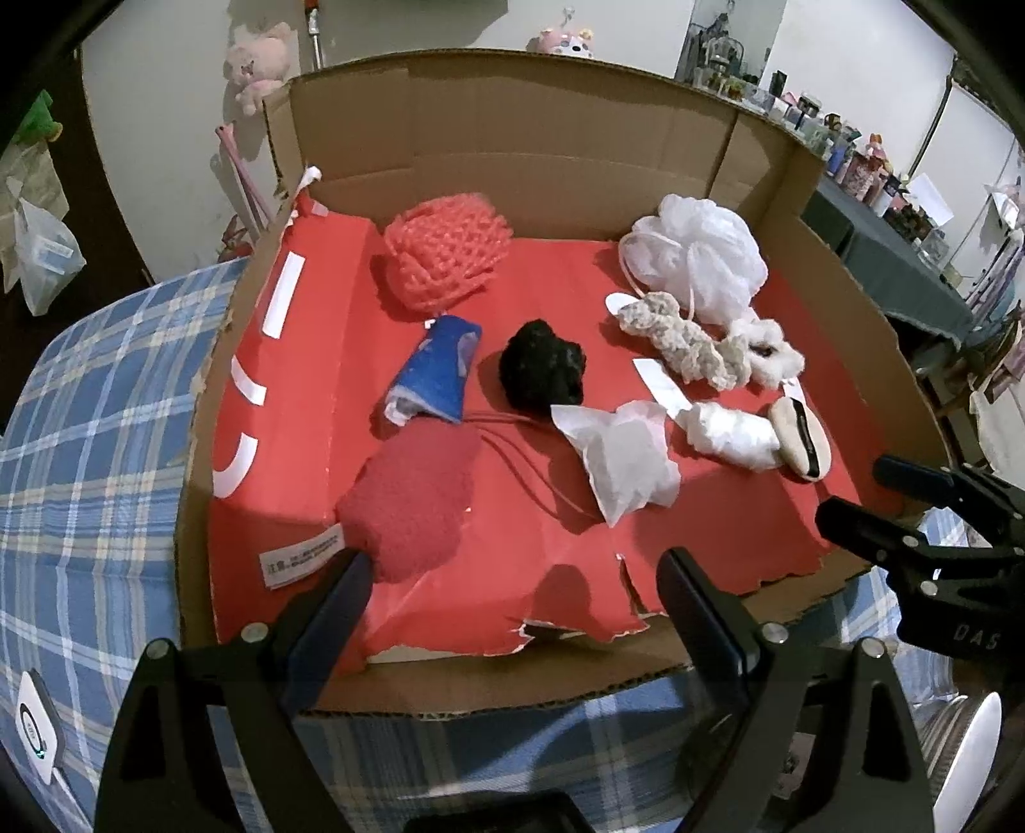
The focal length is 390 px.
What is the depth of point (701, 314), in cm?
22.2
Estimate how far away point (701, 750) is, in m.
0.113
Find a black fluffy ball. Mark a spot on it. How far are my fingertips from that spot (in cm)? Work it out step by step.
Where the fingertips would meet: pixel (512, 547), depth ≈ 13.1 cm
Black fluffy ball: pixel (539, 366), depth ≈ 16.1 cm
Forward = object depth − fingertip depth = 16.1 − 13.1 = 3.0 cm
Right of the fingertips ≈ 1.1 cm
Down from the fingertips ≈ -6.7 cm
Total distance = √(forward² + right² + down²) = √(3.0² + 1.1² + (-6.7)²) = 7.4 cm
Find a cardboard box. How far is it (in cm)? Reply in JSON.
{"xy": [396, 131], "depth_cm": 16.6}
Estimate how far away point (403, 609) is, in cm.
13.6
